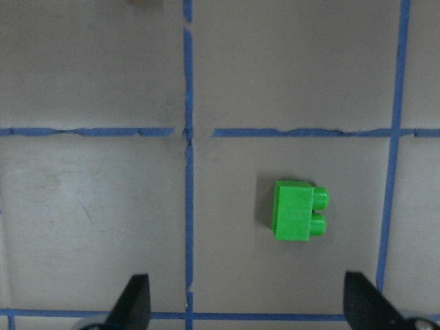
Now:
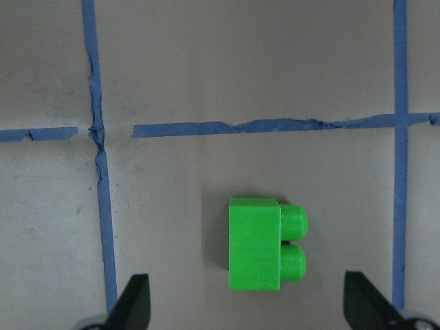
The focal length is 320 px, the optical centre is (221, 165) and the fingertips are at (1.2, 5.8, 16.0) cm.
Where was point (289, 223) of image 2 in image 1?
[318, 198]
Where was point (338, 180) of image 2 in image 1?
[350, 171]
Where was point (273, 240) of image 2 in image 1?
[307, 209]
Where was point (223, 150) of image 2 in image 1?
[274, 148]
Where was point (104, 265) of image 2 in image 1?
[185, 223]
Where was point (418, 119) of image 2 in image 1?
[406, 132]
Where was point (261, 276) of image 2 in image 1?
[297, 231]
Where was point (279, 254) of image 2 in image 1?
[310, 217]
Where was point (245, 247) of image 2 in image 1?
[288, 212]
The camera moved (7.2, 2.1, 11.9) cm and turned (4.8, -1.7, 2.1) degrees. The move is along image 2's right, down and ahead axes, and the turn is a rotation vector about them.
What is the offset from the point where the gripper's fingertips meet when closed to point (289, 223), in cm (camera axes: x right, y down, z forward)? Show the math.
Match in image 1: (318, 198)
Lens distortion: small
Corrected for the turn = (318, 198) rotated by (-4.8, 1.7, -2.1) degrees = (331, 222)
Shift in x = 331 - 289 = 42 px
Pixels from centre = 331 - 221 = 110 px
Depth = (focal length * move right - pixels from centre * move ahead) / shift = (320 * 7.2 - 110 * 11.9) / 42 = (2304 - 1309) / 42 = 995 / 42 = 23.7 cm
Right of the camera = (x - centre x) * depth / focal length = (289 - 221) * 23.7 / 320 = 5.0 cm
Down from the camera = (y - centre y) * depth / focal length = (223 - 165) * 23.7 / 320 = 4.3 cm
Offset = (right, down, depth) - fingertips = (5.0, 4.3, 23.7) - (1.2, 5.8, 16.0) = (3.8, -1.5, 7.7) cm
Between the fingers? no
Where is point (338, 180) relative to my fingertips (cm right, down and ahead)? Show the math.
Match in image 1: (350, 171)
Lens distortion: small
Corrected for the turn = (350, 171) rotated by (-4.8, 1.7, -2.1) degrees = (362, 193)
Shift in x = 362 - 338 = 24 px
Pixels from centre = 362 - 221 = 141 px
Depth = (focal length * move right - pixels from centre * move ahead) / shift = (320 * 7.2 - 141 * 11.9) / 24 = (2304 - 1677.9) / 24 = 626.1 / 24 = 26.1 cm
Right of the camera = (x - centre x) * depth / focal length = (338 - 221) * 26.1 / 320 = 9.5 cm
Down from the camera = (y - centre y) * depth / focal length = (180 - 165) * 26.1 / 320 = 1.2 cm
Offset = (right, down, depth) - fingertips = (9.5, 1.2, 26.1) - (1.2, 5.8, 16.0) = (8.3, -4.6, 10.1) cm
Between the fingers? no
